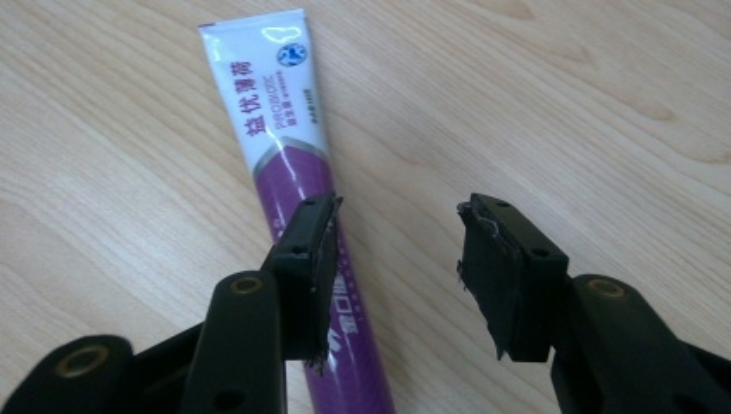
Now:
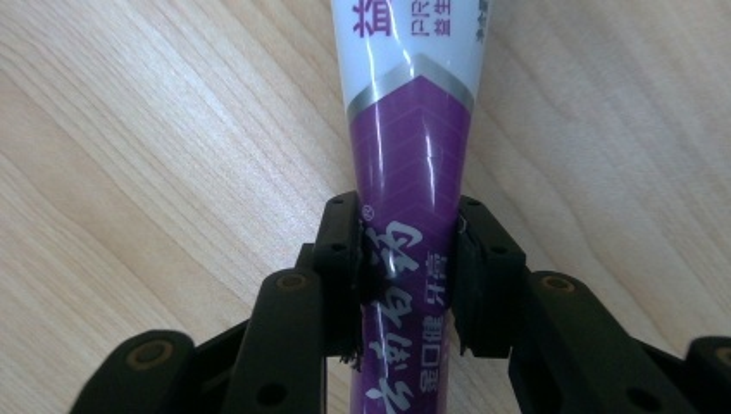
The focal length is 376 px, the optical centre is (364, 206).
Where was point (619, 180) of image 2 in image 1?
[459, 196]
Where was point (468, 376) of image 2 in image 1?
[398, 377]
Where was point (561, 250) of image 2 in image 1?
[437, 253]
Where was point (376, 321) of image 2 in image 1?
hidden
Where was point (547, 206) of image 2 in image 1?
[417, 223]
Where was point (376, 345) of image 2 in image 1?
hidden
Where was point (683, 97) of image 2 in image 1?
[477, 139]
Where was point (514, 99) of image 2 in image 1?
[375, 157]
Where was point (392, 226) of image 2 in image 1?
hidden
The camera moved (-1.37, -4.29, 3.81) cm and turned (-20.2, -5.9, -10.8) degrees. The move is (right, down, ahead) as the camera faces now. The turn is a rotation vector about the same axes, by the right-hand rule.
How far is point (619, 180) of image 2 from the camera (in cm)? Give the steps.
In image 1: (459, 196)
Lens distortion: small
Corrected for the turn = (459, 196) rotated by (20.2, 5.9, 10.8) degrees = (523, 79)
Shift in y = 79 - 180 = -101 px
Pixels from centre = 79 - 206 = -127 px
Depth = (focal length * move down - pixels from centre * move ahead) / shift = (376 * (-4.29) - (-127) * 3.81) / (-101) = (-1613.04 - (-483.87)) / (-101) = -1129.17 / (-101) = 11.2 cm
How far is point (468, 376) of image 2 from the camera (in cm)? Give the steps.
In image 1: (398, 377)
Lens distortion: small
Corrected for the turn = (398, 377) rotated by (20.2, 5.9, 10.8) degrees = (414, 242)
Shift in y = 242 - 376 = -134 px
Pixels from centre = 242 - 206 = 36 px
Depth = (focal length * move down - pixels from centre * move ahead) / shift = (376 * (-4.29) - 36 * 3.81) / (-134) = (-1613.04 - 137.16) / (-134) = -1750.2 / (-134) = 13.1 cm
